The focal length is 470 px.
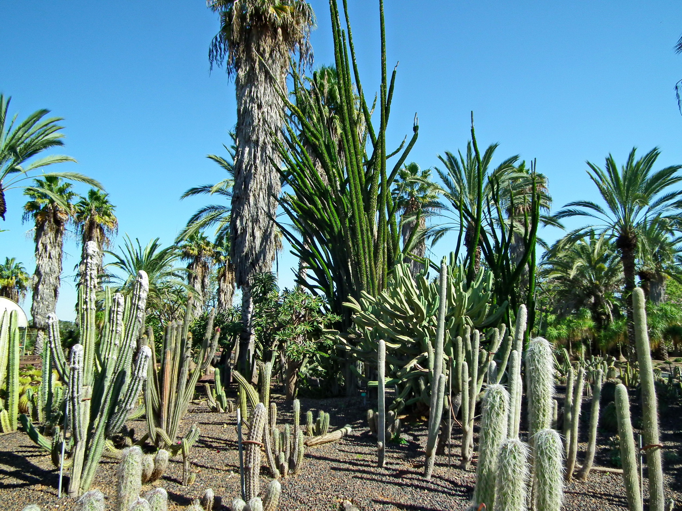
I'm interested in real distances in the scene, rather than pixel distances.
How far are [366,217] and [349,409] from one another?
295 centimetres

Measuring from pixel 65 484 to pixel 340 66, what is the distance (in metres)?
6.55

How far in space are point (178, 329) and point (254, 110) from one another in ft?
23.4

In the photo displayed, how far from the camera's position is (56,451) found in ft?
13.9

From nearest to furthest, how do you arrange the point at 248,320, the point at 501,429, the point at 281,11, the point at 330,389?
the point at 501,429, the point at 330,389, the point at 248,320, the point at 281,11

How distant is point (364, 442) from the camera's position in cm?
533

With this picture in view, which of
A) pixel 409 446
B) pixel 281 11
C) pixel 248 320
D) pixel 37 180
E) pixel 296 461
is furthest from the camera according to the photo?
pixel 37 180

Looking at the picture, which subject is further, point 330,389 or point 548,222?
point 548,222

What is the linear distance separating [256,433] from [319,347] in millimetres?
4452

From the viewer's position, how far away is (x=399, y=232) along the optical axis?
321 inches

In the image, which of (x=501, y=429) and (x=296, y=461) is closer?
(x=501, y=429)

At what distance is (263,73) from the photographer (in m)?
11.4

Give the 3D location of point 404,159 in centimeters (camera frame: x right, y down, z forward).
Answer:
(107, -162, 789)

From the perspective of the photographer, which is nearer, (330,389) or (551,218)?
(330,389)

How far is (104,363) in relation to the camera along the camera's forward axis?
426 cm

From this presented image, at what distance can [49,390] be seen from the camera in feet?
18.3

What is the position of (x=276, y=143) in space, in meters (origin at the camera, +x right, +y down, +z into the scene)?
(-1.21, -2.09, 8.72)

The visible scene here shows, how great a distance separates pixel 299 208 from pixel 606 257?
1823cm

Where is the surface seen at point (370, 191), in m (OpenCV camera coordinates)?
(0.48, -1.04, 7.58)

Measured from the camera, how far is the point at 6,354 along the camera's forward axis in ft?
20.6

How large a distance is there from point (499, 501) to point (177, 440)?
167 inches

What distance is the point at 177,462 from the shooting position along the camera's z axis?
472cm

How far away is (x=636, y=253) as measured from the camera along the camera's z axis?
50.3 feet
